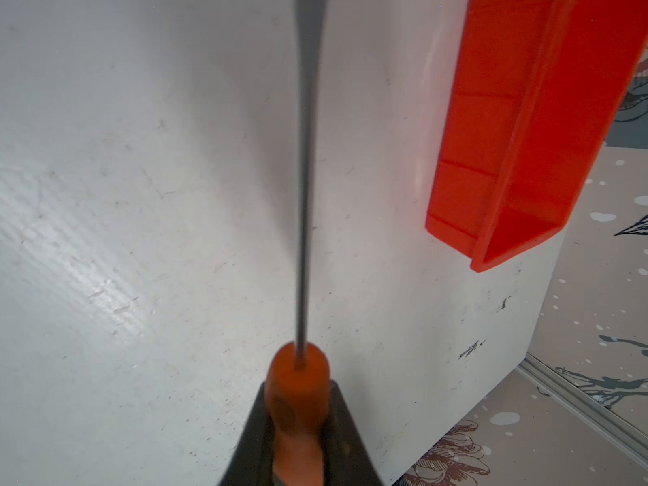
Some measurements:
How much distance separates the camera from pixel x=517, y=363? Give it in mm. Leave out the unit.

723

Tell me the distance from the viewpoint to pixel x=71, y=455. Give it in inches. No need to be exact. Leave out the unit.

7

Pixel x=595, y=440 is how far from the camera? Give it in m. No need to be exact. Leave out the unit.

0.66

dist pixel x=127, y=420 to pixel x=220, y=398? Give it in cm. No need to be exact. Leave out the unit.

7

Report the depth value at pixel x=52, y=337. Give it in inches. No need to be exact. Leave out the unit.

5

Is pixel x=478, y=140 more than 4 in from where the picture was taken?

Yes

